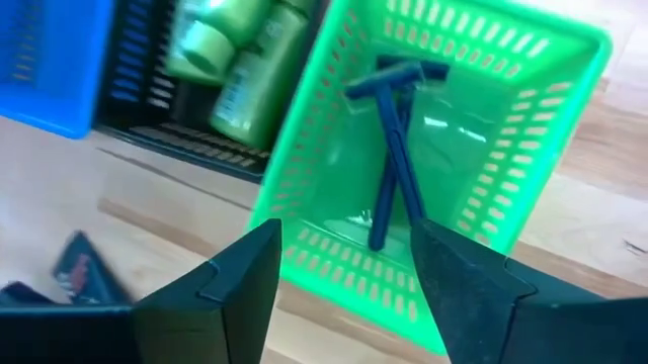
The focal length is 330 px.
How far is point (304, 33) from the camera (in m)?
0.184
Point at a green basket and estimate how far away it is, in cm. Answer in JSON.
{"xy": [493, 124], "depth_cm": 18.8}
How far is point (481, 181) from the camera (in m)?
0.181
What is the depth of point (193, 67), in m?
0.186
